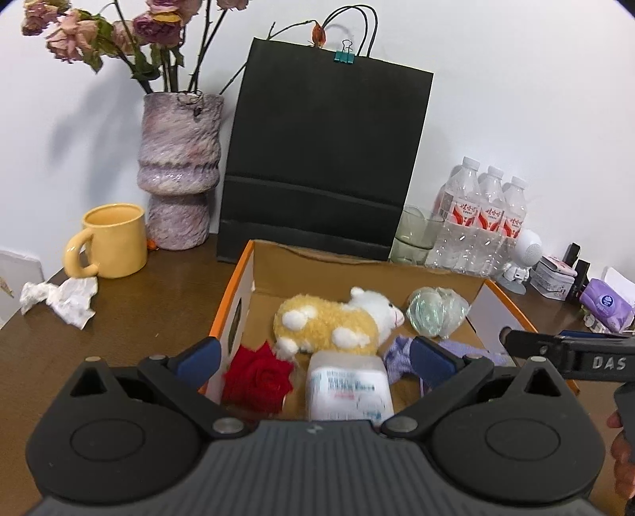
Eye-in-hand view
the red fabric rose grip opening - 5 centimetres
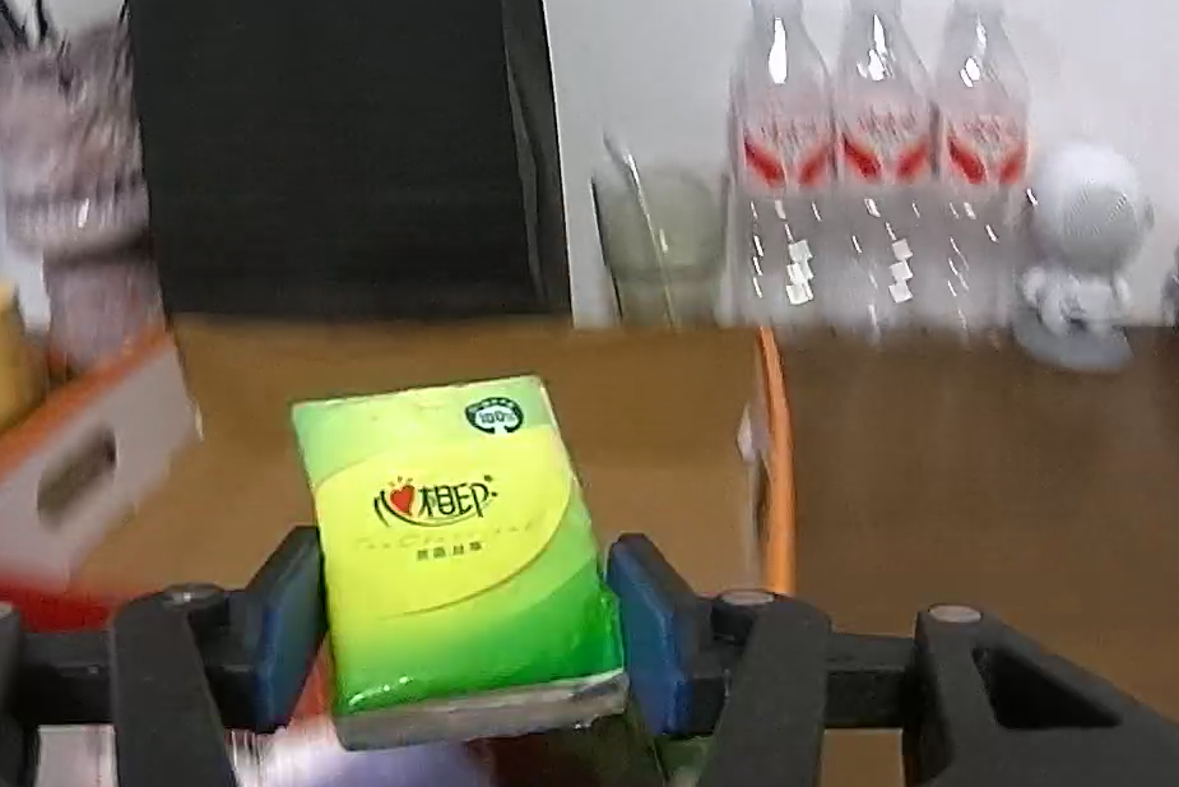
the green tissue pack grip opening - 4 centimetres
